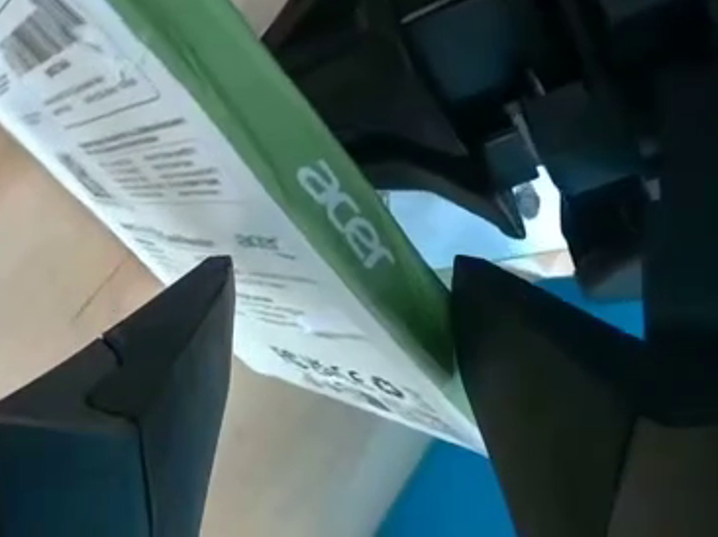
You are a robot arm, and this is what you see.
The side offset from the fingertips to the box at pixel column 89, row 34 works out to 3.8 cm left.
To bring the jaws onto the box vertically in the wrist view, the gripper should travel 4.5 cm up.
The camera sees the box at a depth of 8.4 cm.
